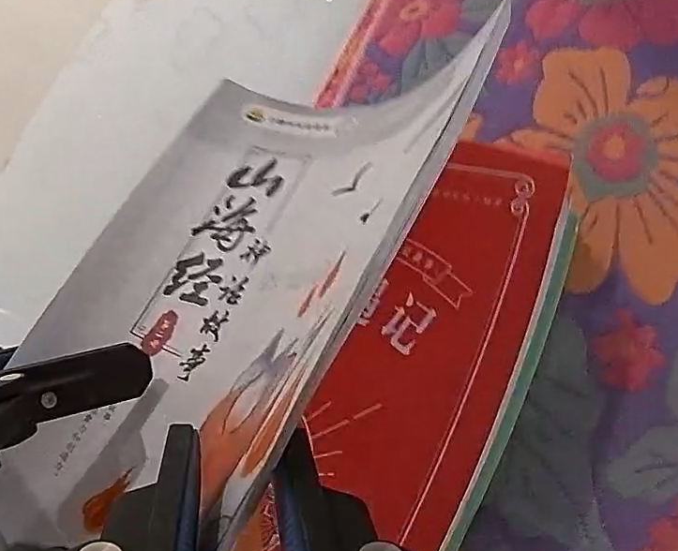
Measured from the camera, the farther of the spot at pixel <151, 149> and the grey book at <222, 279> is the spot at pixel <151, 149>.
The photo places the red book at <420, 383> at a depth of 0.18 metres.
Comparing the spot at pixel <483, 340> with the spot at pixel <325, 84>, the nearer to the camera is the spot at pixel <483, 340>.
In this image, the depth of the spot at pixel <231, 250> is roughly 0.21 metres.
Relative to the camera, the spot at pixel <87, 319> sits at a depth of 0.20 metres.
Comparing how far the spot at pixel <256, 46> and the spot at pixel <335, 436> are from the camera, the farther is the spot at pixel <256, 46>.
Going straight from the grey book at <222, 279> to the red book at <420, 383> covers 0.08 metres.
